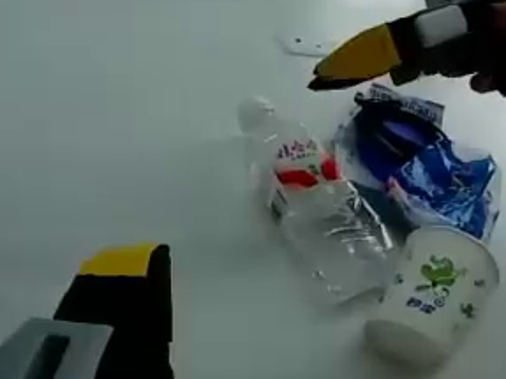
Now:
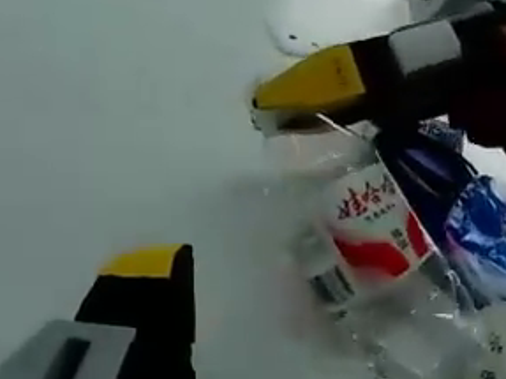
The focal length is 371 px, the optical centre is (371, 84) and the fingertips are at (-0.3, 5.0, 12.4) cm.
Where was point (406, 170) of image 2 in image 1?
[379, 136]
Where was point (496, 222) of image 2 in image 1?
[447, 175]
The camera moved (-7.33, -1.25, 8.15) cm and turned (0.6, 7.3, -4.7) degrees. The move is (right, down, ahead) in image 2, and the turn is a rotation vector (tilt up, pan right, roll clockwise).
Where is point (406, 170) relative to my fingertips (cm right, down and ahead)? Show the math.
Match in image 1: (379, 136)
Lens distortion: small
Corrected for the turn = (379, 136) rotated by (-0.6, -7.3, 4.7) degrees = (327, 139)
Parallax in x = 327 − 406 = -79 px
Pixels from centre = 327 − 371 = -44 px
Depth = (focal length × move right − pixels from centre × move ahead) ÷ parallax = (371 × (-7.33) − (-44) × 8.15) ÷ (-79) = (-2719.43 − (-358.6)) ÷ (-79) = -2360.83 ÷ (-79) = 29.9 cm
Right of the camera ≈ 2.9 cm
Down from the camera ≈ 7.1 cm
From the fingertips = (right, down, depth) − fingertips = (2.9, 7.1, 29.9) − (-0.3, 5.0, 12.4) = (3.2, 2.1, 17.5) cm
Between the fingers? no
